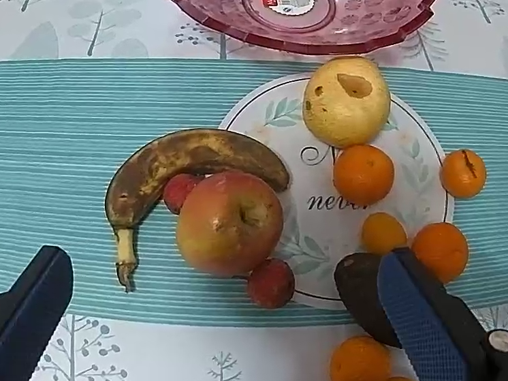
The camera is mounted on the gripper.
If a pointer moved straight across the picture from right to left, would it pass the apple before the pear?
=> no
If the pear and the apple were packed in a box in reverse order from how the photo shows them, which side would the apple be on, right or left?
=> right
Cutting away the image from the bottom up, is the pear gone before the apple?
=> no
